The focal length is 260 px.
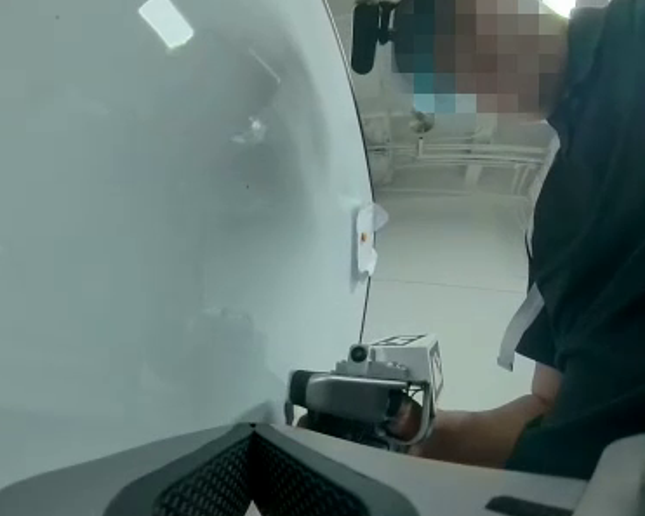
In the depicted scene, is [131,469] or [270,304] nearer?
[131,469]

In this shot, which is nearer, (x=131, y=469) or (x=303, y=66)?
(x=131, y=469)

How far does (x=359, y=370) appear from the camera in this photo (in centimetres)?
25.9

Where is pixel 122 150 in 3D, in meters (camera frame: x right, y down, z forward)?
(-0.084, -0.052, 0.091)

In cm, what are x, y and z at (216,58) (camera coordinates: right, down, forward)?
(-6.3, -14.0, 15.0)

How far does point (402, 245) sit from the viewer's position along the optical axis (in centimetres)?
255.5

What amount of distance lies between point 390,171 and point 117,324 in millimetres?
2739

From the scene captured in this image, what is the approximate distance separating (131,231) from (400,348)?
249 millimetres

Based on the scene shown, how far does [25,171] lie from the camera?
5.2 centimetres

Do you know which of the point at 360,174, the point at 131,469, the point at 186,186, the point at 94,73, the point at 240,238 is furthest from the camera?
the point at 360,174

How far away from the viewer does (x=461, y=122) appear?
2.11 meters

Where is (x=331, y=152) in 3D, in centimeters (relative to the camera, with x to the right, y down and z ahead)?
(1.8, -16.7, 41.5)

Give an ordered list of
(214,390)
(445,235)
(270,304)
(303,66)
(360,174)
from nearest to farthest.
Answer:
(214,390) → (270,304) → (303,66) → (360,174) → (445,235)

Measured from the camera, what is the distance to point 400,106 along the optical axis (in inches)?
77.75

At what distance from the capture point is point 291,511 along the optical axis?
6.9cm

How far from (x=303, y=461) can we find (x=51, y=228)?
12.2cm

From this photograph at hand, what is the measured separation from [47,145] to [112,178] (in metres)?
0.03

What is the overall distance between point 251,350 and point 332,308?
26.4 cm

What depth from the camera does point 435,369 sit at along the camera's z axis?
9.91 inches

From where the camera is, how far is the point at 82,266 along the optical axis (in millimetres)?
74

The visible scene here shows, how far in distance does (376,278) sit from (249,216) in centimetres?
232.9

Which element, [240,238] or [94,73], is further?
[240,238]

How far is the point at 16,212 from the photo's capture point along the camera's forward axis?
0.05m
